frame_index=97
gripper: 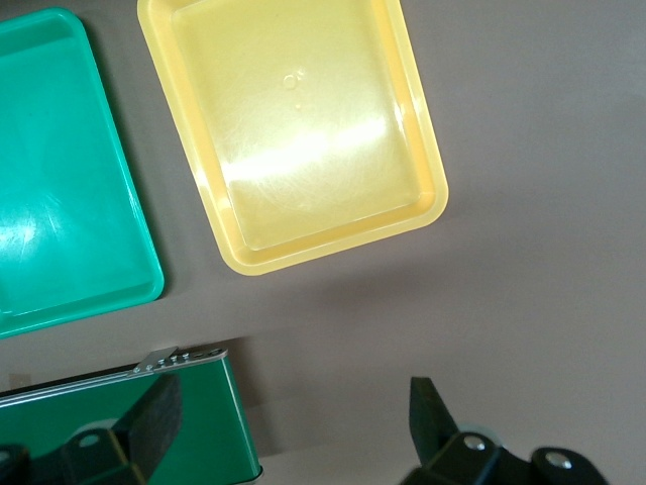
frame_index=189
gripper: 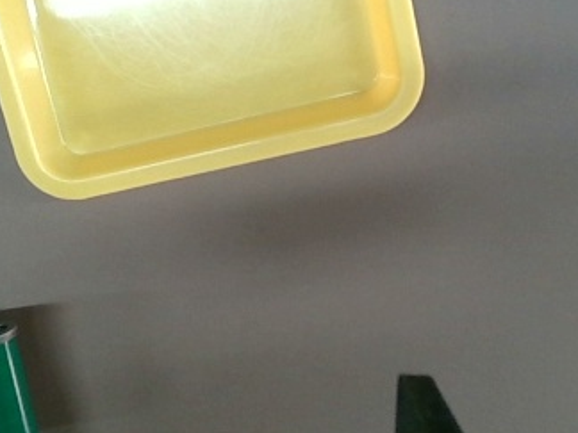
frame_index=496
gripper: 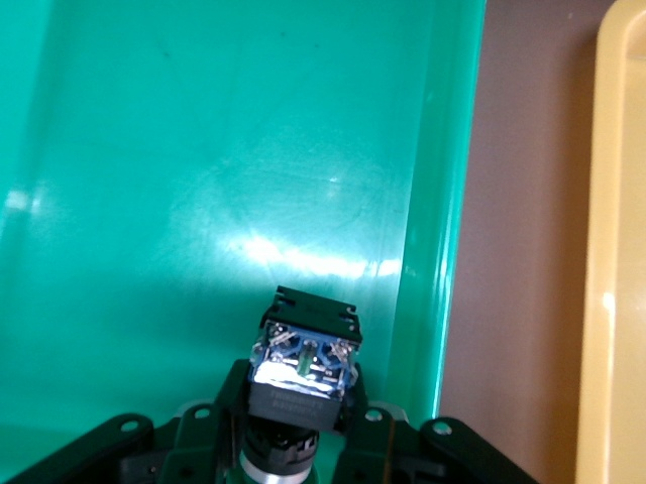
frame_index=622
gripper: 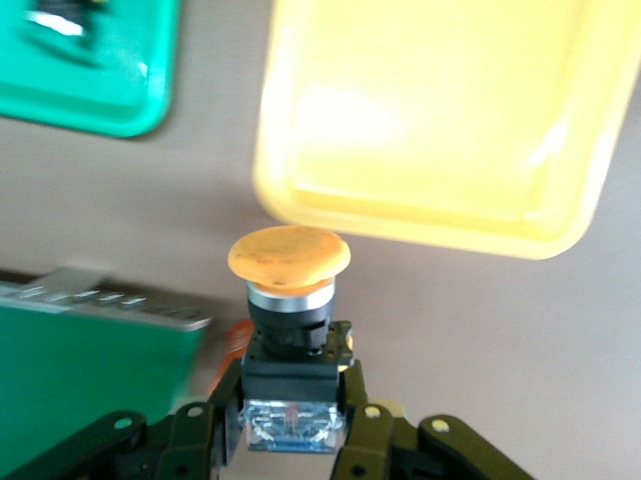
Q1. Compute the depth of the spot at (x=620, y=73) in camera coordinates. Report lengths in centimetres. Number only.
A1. 28.8

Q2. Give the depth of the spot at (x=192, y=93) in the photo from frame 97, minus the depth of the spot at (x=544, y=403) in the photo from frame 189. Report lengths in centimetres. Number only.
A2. -8.1

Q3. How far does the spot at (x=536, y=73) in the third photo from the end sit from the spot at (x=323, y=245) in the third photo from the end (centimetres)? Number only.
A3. 18.1

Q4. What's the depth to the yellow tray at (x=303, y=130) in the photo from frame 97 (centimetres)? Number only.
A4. 44.8

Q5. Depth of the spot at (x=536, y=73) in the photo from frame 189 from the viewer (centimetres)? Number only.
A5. 45.5

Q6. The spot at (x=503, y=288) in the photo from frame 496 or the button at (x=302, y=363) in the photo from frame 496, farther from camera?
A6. spot at (x=503, y=288) in the photo from frame 496

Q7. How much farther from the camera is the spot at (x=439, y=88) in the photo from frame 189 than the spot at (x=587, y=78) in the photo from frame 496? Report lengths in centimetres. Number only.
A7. 23.1

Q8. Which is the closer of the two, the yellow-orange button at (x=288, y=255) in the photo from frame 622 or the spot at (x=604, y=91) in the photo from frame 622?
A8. yellow-orange button at (x=288, y=255) in the photo from frame 622

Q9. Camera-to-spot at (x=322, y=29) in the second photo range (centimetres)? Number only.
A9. 44.2

